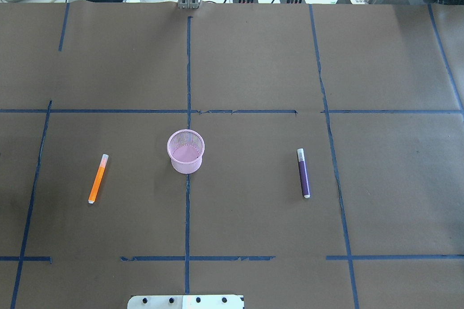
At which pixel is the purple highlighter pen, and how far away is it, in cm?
(304, 177), 82.6 cm
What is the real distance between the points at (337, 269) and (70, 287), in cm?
63.8
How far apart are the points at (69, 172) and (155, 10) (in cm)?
59.6
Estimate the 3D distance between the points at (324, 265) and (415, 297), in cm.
21.5
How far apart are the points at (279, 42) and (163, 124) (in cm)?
45.9
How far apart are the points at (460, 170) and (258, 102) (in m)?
0.573
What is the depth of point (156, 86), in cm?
93.1
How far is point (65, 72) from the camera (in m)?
0.940
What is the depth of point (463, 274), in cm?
75.6
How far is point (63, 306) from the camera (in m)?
0.715
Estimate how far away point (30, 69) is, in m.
0.942
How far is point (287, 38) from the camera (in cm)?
98.9
